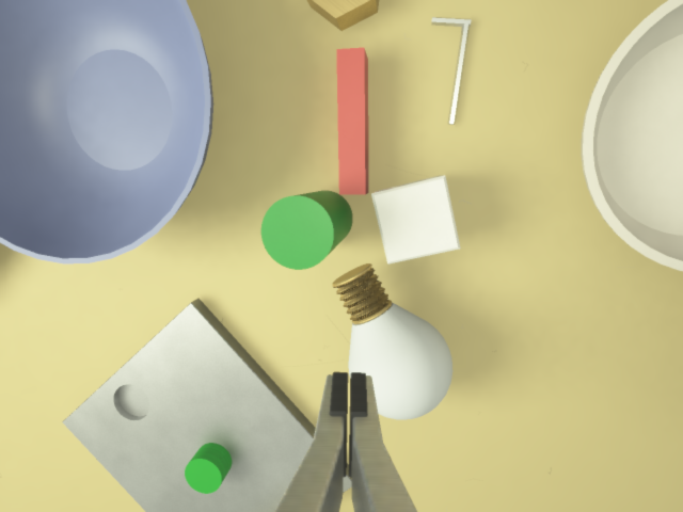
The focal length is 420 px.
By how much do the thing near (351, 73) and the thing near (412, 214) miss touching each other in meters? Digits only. 0.004
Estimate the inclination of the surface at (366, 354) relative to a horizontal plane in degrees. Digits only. 40
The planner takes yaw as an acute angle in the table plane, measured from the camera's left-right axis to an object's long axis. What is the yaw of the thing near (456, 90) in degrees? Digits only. 84
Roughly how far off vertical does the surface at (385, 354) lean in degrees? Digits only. 57
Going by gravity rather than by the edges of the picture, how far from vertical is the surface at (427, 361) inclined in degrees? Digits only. 48
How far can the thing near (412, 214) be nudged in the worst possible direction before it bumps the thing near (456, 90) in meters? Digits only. 0.029
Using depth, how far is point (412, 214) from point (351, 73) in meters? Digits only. 0.082
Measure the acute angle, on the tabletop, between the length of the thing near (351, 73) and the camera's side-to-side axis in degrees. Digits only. 89
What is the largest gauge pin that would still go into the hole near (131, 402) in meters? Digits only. 0.028
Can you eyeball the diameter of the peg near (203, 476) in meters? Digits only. 0.026
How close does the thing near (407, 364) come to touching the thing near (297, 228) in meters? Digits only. 0.017
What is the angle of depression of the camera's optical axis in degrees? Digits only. 76
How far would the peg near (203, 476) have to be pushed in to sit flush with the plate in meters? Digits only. 0.017
